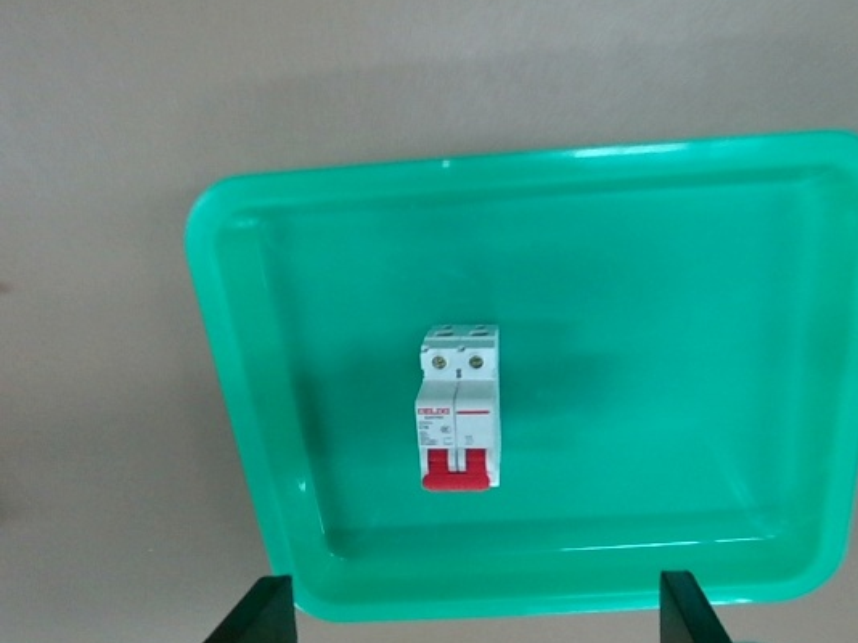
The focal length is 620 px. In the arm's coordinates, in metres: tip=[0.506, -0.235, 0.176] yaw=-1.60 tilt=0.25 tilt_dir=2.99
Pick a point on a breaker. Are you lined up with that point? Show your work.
Breaker: pixel (458, 396)
Spot straight below the gripper: (502, 365)
Gap right in the image ≈ -0.019 m
Gap up in the image ≈ -0.005 m
Image right, in the arm's axes = (cos(yaw), sin(yaw)) = (cos(-1.60), sin(-1.60)) = (-0.029, -1.000)
Image up, in the arm's axes = (-sin(yaw), cos(yaw)) = (1.000, -0.029)
Move = gap right * image right + gap up * image up = -0.019 * (-0.029, -1.000) + (-0.005) * (1.000, -0.029) = (-0.004, 0.019) m
Target = tip + move = (0.506, -0.235) + (-0.004, 0.019) = (0.502, -0.216) m
Length of the move = sqrt((-0.004)^2 + 0.019^2) = 0.019 m
Lined up (within 0.02 m)? 0.019 < 0.02, so yes
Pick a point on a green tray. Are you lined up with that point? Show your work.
Green tray: pixel (683, 291)
Spot straight below the gripper: (502, 365)
Gap right in the image ≈ 0.094 m
Gap up in the image ≈ 0.030 m
Image right, in the arm's axes = (cos(yaw), sin(yaw)) = (cos(-1.60), sin(-1.60)) = (-0.029, -1.000)
Image up, in the arm's axes = (-sin(yaw), cos(yaw)) = (1.000, -0.029)
Move = gap right * image right + gap up * image up = 0.094 * (-0.029, -1.000) + 0.030 * (1.000, -0.029) = (0.027, -0.095) m
Target = tip + move = (0.506, -0.235) + (0.027, -0.095) = (0.533, -0.330) m
Length of the move = sqrt(0.027^2 + (-0.095)^2) = 0.099 m
Lined up (within 0.02 m)? 0.099 >= 0.02, so no
